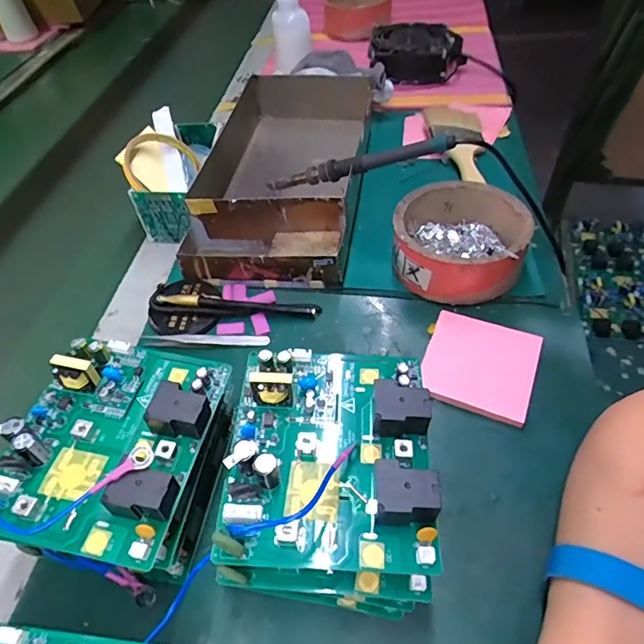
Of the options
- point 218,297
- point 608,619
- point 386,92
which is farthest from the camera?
point 386,92

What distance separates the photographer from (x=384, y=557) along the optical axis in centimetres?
23.5

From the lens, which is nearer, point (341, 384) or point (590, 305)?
point (341, 384)

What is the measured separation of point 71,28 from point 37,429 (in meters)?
1.061

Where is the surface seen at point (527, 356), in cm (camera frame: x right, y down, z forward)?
(16.9, 2.8, 38.7)

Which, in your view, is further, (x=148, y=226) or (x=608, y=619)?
(x=148, y=226)

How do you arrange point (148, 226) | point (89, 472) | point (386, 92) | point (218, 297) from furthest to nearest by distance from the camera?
point (386, 92) → point (148, 226) → point (218, 297) → point (89, 472)

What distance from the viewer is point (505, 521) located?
1.024 feet

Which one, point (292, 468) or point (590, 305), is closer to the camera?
point (292, 468)

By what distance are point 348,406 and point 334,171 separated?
277mm

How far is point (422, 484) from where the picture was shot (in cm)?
23.8

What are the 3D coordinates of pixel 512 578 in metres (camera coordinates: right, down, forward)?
(0.118, 0.159, 0.292)

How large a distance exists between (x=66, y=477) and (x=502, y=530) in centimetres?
27.3

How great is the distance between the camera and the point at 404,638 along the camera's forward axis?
0.907ft

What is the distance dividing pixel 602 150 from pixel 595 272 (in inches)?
9.79

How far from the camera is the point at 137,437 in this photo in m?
0.290

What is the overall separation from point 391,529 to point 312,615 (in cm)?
9.4

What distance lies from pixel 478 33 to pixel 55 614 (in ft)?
3.198

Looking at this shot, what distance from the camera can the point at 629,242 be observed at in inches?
41.41

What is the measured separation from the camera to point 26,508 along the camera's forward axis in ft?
0.833

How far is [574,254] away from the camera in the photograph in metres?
1.034

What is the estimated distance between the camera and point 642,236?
1.070 m

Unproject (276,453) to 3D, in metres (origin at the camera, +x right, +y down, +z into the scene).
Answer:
(-0.026, 0.075, 0.271)
